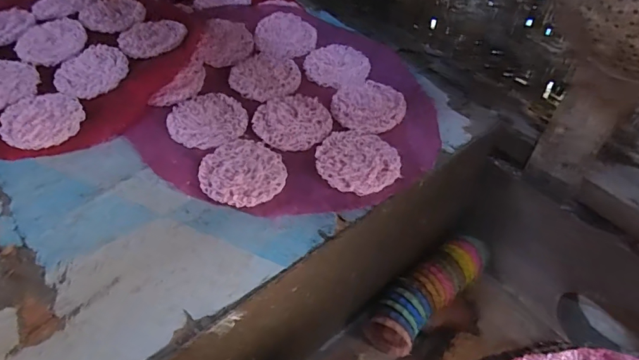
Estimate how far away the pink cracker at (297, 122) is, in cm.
48.0
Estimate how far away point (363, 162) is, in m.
0.44
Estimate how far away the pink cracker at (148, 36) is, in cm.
56.1
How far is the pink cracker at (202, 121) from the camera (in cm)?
48.0
